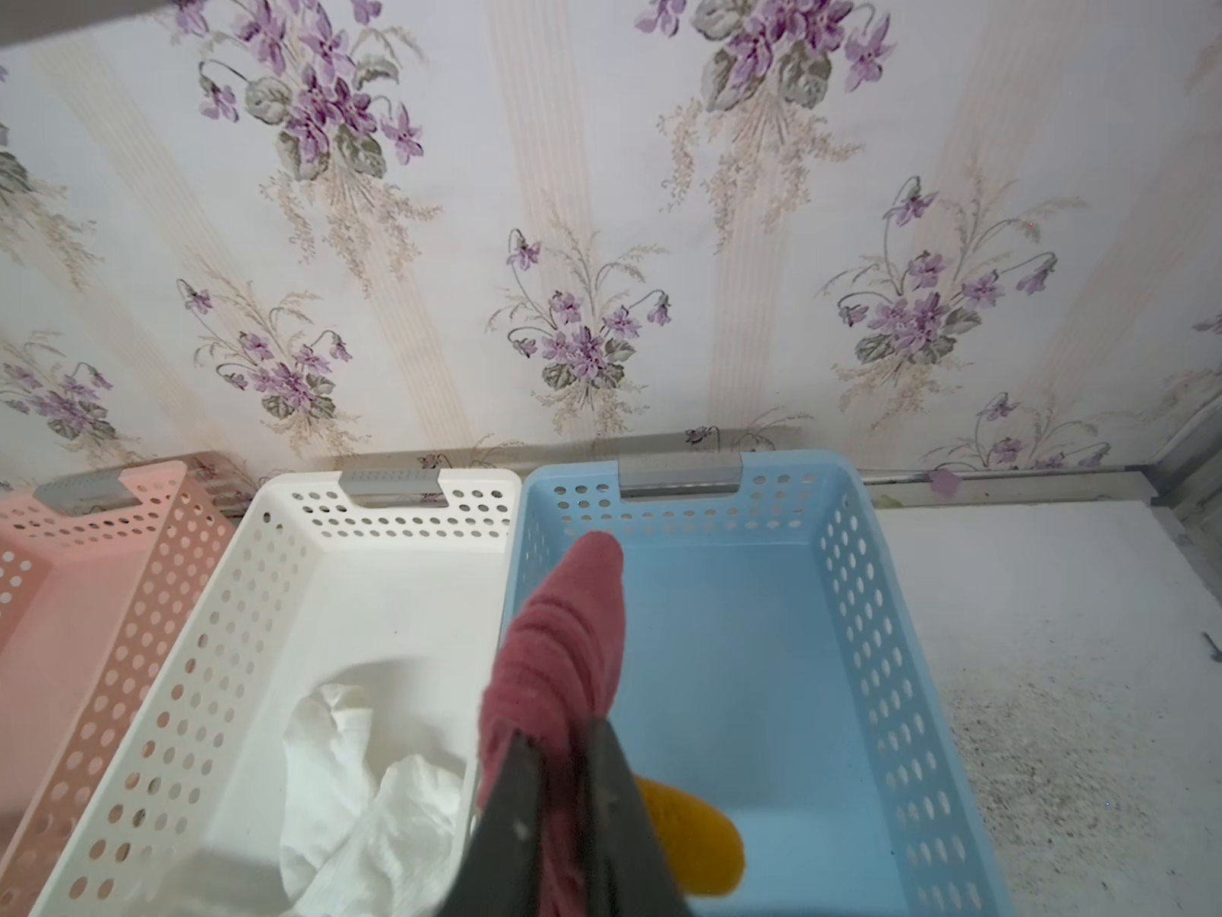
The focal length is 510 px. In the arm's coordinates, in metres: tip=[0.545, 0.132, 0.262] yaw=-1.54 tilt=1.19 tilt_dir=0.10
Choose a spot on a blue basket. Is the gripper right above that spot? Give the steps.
Blue basket: at (774, 711)
Spot straight below the gripper: (556, 748)
Gap right in the image ≈ 0.093 m
Gap up in the image ≈ 0.074 m
Image right, in the arm's axes = (cos(yaw), sin(yaw)) = (cos(-1.54), sin(-1.54)) = (0.031, -1.000)
Image up, in the arm's axes = (-sin(yaw), cos(yaw)) = (1.000, 0.031)
Move = gap right × image right + gap up × image up = 0.093 × (0.031, -1.000) + 0.074 × (1.000, 0.031) = (0.077, -0.091) m
Goal = tip + move = (0.545, 0.132) + (0.077, -0.091) = (0.622, 0.041) m
Distance to move = √(0.077² + (-0.091)²) = 0.119 m
Lined up (within 0.02 m)? 0.119 ≥ 0.02, so no
